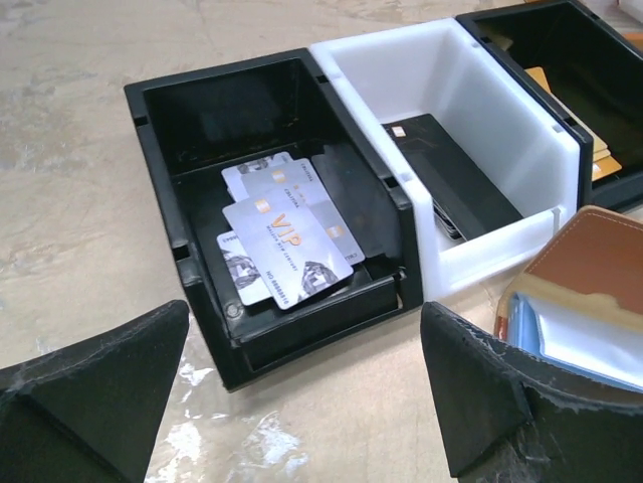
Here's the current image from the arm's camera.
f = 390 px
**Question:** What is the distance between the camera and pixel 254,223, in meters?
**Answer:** 0.266 m.

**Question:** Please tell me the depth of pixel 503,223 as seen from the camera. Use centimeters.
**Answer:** 27.6 cm.

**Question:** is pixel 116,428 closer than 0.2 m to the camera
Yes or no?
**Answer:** Yes.

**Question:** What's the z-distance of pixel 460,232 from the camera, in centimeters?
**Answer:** 27.3 cm.

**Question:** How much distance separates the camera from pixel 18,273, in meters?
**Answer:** 0.250 m.

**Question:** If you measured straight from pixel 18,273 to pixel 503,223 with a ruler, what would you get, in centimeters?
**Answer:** 32.8 cm.

